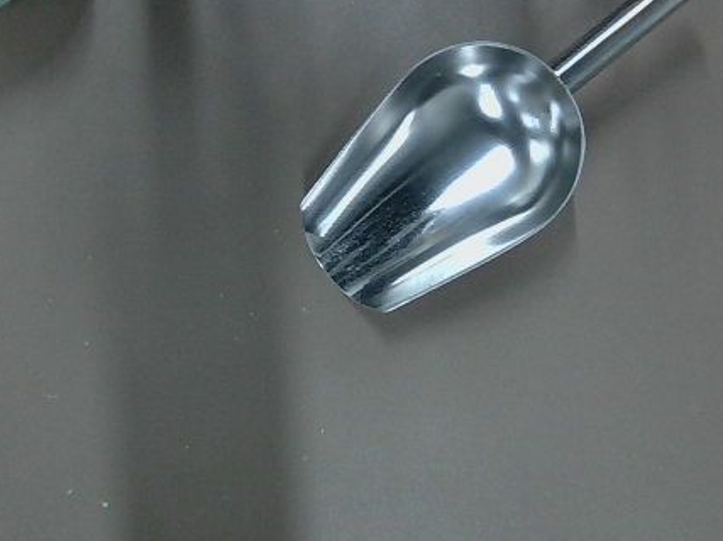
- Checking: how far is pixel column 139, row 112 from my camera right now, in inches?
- ~16.3 in
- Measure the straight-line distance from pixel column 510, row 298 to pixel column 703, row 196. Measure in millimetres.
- ~112 mm
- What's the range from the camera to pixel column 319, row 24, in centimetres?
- ~41.0 cm
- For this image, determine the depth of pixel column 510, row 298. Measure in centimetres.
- ~40.3 cm
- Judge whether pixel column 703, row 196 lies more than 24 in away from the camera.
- No
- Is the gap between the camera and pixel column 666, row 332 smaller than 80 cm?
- Yes
